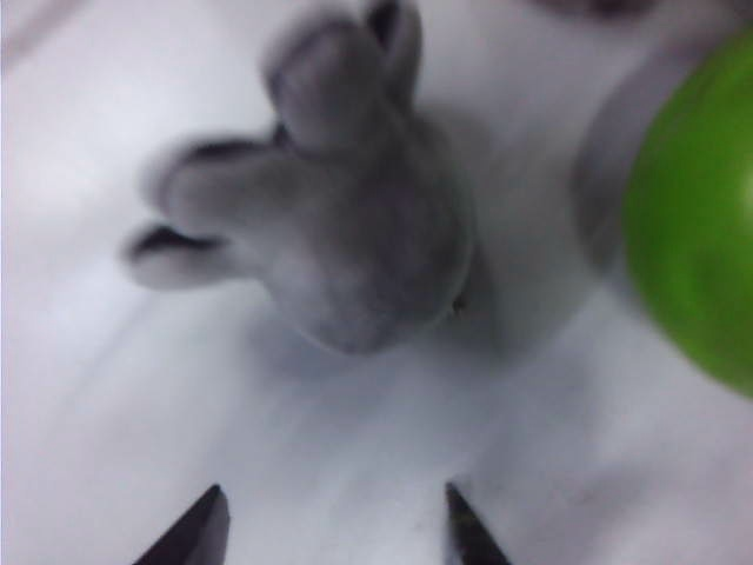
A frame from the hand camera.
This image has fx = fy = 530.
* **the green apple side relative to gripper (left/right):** right
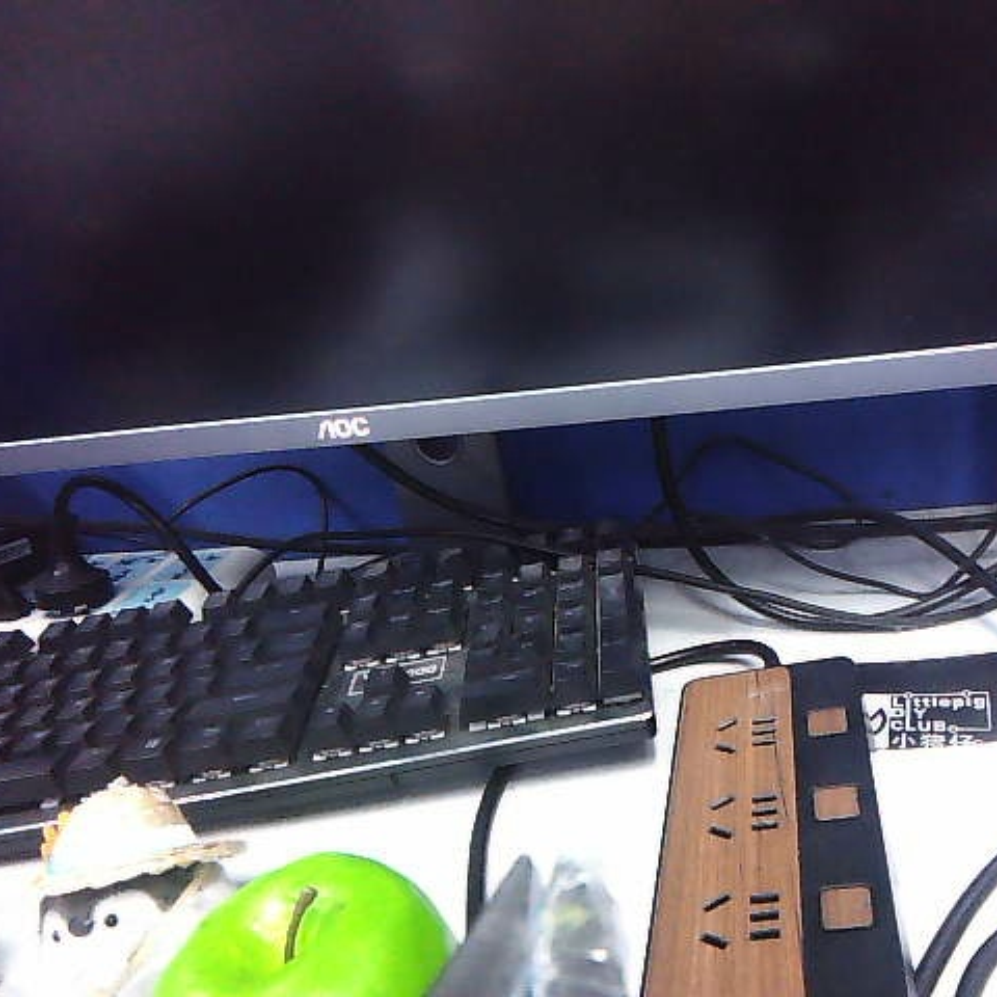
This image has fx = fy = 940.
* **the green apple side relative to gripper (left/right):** left
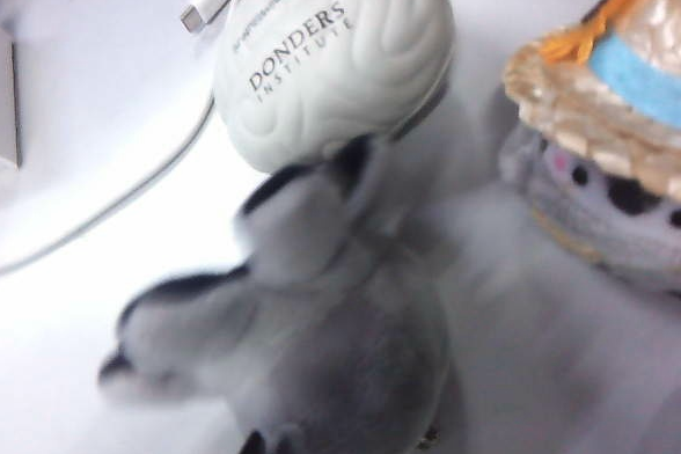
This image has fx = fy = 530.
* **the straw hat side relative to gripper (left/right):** right
